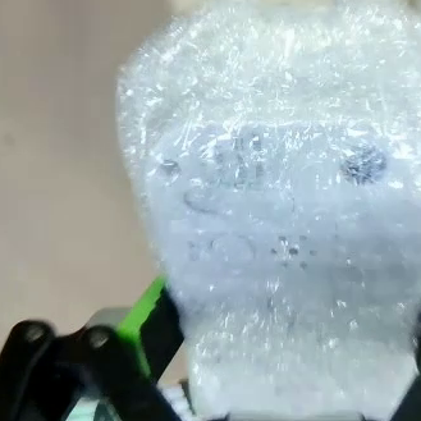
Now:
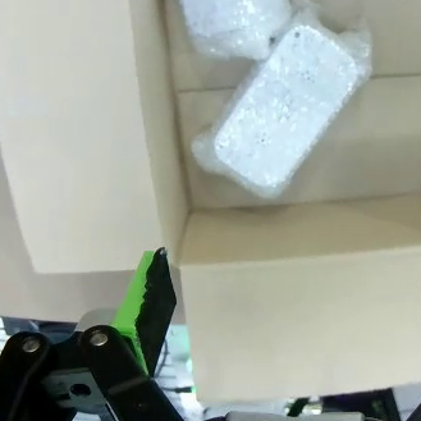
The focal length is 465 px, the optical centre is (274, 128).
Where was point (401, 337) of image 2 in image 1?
out of view
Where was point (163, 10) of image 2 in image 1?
out of view
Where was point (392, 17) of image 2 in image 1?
out of view
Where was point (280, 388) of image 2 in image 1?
out of view
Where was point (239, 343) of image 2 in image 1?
out of view
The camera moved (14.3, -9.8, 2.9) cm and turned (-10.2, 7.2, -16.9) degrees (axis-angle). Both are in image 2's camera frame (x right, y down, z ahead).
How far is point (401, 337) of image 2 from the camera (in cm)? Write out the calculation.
Same point in image 1: out of view, so can't triangulate
Estimated depth: about 37.3 cm
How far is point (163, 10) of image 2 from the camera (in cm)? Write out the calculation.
Same point in image 1: out of view, so can't triangulate
Estimated depth: about 40.2 cm
